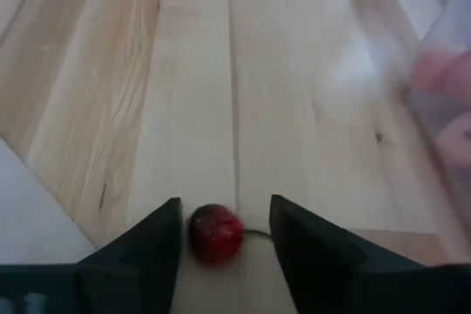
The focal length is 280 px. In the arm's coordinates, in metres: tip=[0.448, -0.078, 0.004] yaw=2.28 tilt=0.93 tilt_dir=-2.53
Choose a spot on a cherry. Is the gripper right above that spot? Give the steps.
Cherry: at (217, 233)
Going straight down, the gripper lands at: (224, 208)
Error right in the image ≈ -0.005 m
Error up in the image ≈ -0.014 m
Image right, in the arm's axes = (cos(yaw), sin(yaw)) = (cos(2.28), sin(2.28)) = (-0.651, 0.759)
Image up, in the arm's axes = (-sin(yaw), cos(yaw)) = (-0.759, -0.651)
Move = error right × image right + error up × image up = -0.005 × (-0.651, 0.759) + (-0.014) × (-0.759, -0.651) = (0.014, 0.005) m
Goal = tip + move = (0.448, -0.078) + (0.014, 0.005) = (0.462, -0.073) m
Length of the move = √(0.014² + 0.005²) = 0.015 m
Lined up (within 0.02 m)? 0.015 < 0.02, so yes
